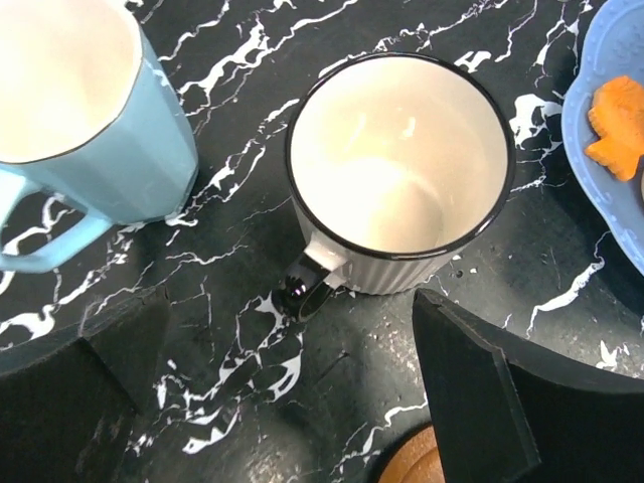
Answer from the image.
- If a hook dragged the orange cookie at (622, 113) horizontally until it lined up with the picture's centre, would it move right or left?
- left
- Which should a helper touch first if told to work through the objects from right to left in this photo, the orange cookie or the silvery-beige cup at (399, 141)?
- the orange cookie
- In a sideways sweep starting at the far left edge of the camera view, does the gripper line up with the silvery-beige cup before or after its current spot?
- after
